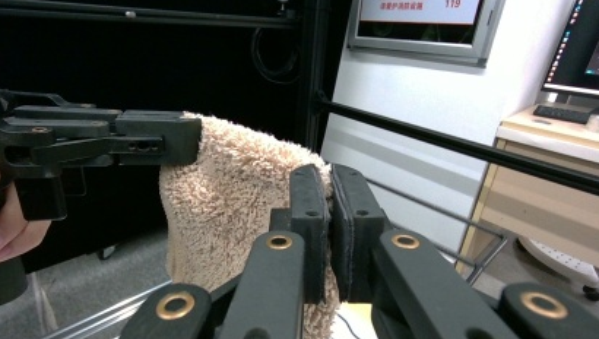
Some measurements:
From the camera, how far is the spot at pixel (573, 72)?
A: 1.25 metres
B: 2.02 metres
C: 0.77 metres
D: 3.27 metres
A
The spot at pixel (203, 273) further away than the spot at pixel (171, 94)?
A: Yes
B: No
B
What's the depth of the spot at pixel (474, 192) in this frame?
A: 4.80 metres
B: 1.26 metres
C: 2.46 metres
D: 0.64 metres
B
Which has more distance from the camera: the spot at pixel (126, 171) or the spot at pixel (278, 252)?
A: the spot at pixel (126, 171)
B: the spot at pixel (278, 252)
A
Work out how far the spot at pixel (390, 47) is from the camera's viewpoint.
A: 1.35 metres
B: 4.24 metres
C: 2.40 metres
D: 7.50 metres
A
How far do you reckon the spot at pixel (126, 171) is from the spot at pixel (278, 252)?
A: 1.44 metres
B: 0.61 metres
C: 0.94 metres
A
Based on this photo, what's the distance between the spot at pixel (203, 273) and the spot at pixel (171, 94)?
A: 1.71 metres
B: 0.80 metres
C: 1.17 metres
C
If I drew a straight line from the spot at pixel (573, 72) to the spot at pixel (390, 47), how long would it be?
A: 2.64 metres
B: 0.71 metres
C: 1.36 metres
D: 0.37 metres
B
